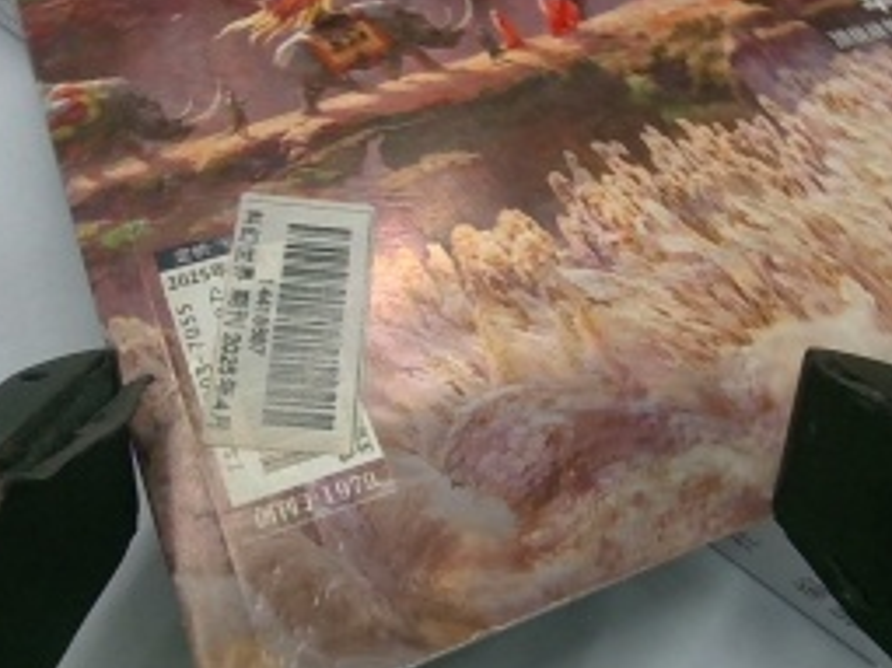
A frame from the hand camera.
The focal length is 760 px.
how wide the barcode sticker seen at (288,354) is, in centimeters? 1.9 cm
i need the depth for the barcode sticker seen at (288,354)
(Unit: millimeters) I'd estimate 100 mm.
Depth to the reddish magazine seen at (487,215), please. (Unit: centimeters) It's about 11.0 cm away.
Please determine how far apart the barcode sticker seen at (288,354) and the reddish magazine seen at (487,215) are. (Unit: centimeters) Approximately 3.6 cm.
